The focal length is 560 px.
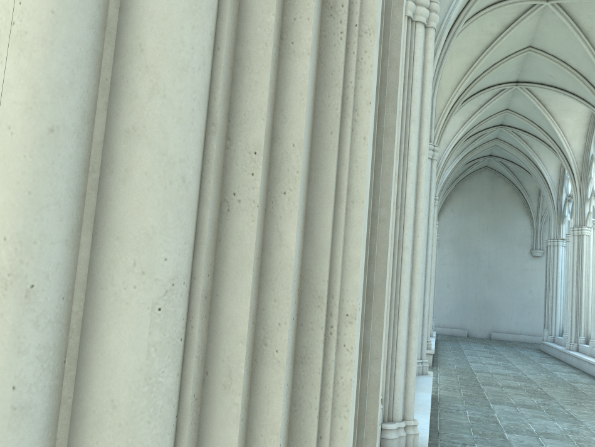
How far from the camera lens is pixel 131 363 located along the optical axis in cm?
62

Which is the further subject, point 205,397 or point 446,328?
point 446,328

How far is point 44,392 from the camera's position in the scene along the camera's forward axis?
23.1 inches

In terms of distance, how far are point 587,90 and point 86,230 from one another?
14.7 metres

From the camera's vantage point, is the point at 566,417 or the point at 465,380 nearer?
the point at 566,417

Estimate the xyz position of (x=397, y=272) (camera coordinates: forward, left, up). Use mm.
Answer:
(4401, -790, -390)

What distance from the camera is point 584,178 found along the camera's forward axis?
16.9 meters

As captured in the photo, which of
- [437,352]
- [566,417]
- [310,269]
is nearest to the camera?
[310,269]

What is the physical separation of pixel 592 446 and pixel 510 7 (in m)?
8.90

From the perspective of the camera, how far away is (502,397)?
367 inches

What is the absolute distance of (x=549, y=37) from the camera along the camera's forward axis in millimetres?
12750

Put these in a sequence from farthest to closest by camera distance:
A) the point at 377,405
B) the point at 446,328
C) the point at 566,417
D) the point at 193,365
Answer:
the point at 446,328, the point at 566,417, the point at 377,405, the point at 193,365

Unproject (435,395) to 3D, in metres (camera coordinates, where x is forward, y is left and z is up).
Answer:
(8.98, -2.23, -2.79)

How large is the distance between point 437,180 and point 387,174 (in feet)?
57.8

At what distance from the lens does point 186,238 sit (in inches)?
26.3

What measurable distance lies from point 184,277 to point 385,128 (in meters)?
0.68

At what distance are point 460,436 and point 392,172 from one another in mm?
6066

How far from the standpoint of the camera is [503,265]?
24957mm

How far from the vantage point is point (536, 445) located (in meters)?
6.27

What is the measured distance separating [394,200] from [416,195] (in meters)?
0.28

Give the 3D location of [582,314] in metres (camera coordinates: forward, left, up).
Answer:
(16.37, -8.41, -2.67)

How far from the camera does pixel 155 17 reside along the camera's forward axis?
2.18 feet

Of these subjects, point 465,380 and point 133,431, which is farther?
point 465,380
